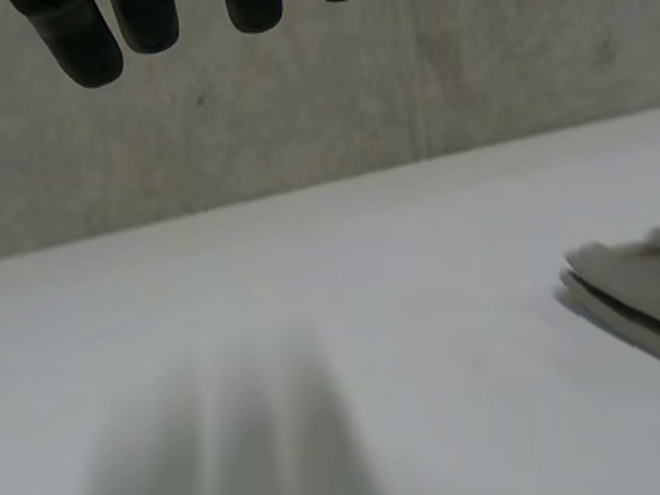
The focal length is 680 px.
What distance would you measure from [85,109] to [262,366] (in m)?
0.421

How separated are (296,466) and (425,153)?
515 mm

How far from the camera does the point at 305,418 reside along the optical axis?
0.245m

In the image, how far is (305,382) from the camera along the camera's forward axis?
272mm

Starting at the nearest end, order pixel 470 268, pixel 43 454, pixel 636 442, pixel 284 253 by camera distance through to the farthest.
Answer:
pixel 636 442
pixel 43 454
pixel 470 268
pixel 284 253

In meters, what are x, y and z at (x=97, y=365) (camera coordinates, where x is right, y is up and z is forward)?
(-0.114, -0.058, 0.335)

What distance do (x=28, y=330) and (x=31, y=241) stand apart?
10.24 inches

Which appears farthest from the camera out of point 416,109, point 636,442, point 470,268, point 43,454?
point 416,109

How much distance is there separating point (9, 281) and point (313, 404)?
38.2 centimetres

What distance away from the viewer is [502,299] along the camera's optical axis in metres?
0.311

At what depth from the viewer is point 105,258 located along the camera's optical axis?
0.554 metres

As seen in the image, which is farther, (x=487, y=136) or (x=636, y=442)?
(x=487, y=136)

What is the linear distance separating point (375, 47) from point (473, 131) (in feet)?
0.440

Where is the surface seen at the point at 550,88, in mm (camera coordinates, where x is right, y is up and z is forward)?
(232, 167, 698)

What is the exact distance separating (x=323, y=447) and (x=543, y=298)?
135 millimetres

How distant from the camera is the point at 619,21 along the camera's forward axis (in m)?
0.693

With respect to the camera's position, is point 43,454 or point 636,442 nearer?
point 636,442

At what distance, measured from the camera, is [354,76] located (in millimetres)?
660

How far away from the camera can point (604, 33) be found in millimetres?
694

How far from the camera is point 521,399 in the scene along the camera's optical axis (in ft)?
0.746

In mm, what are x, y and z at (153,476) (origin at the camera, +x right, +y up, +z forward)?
(-60, -78, 230)

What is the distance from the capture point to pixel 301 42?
64.2 cm
